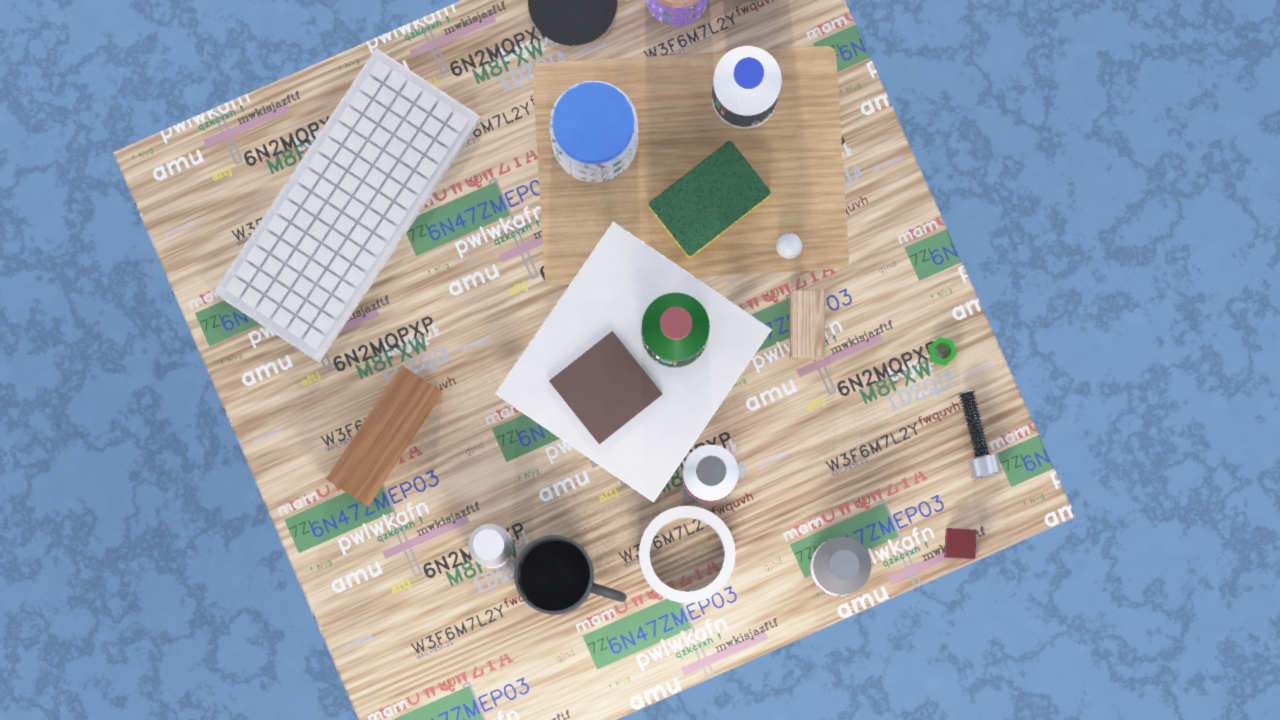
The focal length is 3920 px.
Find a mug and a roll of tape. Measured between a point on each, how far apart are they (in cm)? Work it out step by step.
Mug: at (557, 576), depth ≈ 398.9 cm
Roll of tape: at (702, 517), depth ≈ 394.9 cm
Difference across the image ≈ 15.9 cm
Depth difference = 398.9 - 394.9 = 4.0 cm
Distance = √(difference across the image² + depth difference²) = √(15.9² + 4.0²) = 16.4 cm
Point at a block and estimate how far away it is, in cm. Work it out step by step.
Pixel: (384, 435)
Edges: (347, 492), (421, 379)
Apparent size = √((421 - 347)² + (492 - 379)²) = 135 px
Actual size ≈ 13.7 cm
Distance = focal length × actual size / apparent size = 3920 × 13.7 / 135 = 397.8 cm
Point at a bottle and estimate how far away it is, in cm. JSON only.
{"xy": [490, 546], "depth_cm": 388.6}
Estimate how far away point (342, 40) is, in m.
4.640
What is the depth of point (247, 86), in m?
4.636
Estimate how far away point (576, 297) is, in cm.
381.3
